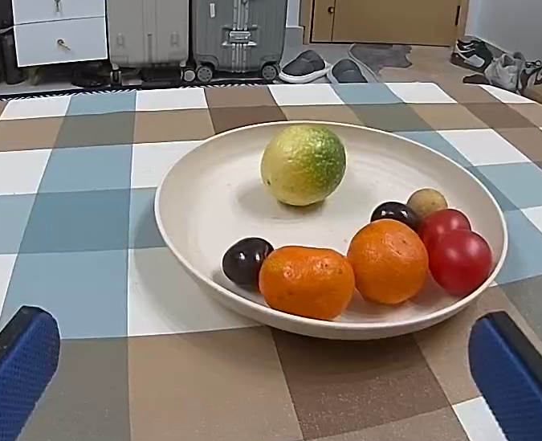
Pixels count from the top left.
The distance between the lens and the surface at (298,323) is 19.6 cm.
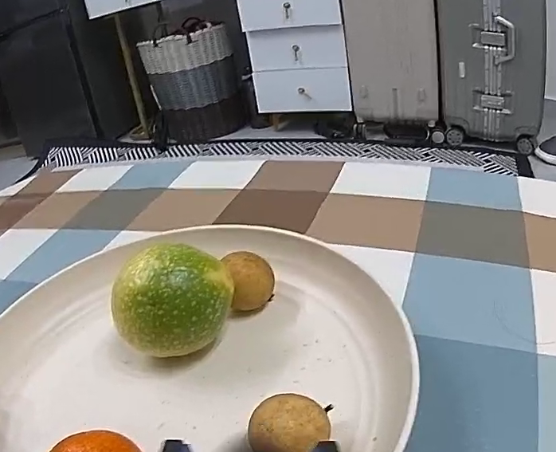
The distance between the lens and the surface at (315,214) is 31.2 cm.
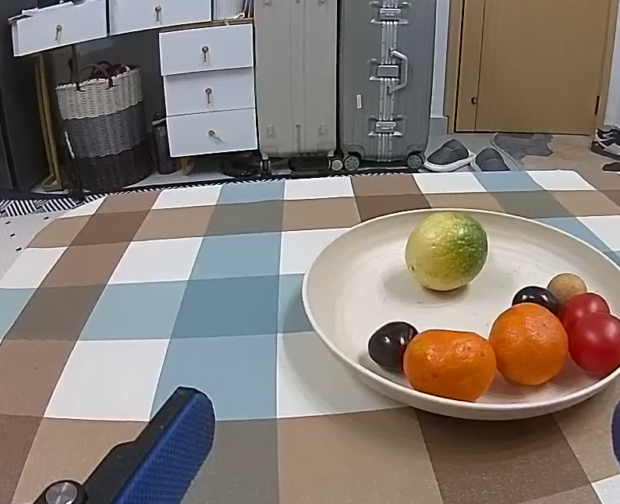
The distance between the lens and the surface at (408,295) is 29.4 cm.
